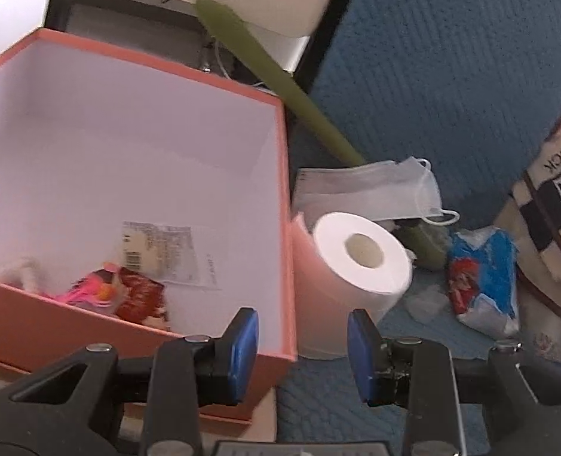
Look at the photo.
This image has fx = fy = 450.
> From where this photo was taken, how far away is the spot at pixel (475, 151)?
around 0.587 meters
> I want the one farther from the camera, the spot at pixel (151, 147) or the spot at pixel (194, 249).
the spot at pixel (151, 147)
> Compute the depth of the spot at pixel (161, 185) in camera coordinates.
around 0.490 meters
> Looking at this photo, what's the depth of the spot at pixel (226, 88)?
around 0.484 meters
